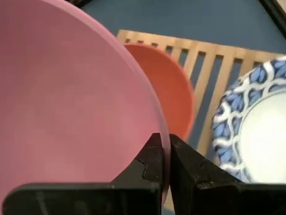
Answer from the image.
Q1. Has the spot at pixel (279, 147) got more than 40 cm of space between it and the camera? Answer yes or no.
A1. No.

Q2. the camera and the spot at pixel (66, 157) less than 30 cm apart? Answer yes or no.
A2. Yes.

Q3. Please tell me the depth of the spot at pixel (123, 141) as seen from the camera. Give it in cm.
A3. Around 12.4 cm.

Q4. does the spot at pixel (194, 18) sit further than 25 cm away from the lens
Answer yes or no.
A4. Yes.

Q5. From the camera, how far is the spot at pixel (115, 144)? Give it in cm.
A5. Around 12.8 cm.

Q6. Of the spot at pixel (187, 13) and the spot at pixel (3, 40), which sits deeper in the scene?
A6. The spot at pixel (187, 13).

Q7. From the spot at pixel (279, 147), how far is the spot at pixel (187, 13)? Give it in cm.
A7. Around 35.5 cm.

